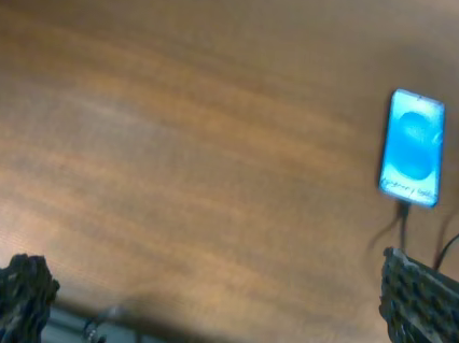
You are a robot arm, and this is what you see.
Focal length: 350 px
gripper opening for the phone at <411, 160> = 7.7 cm.
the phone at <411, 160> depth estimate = 45.1 cm.
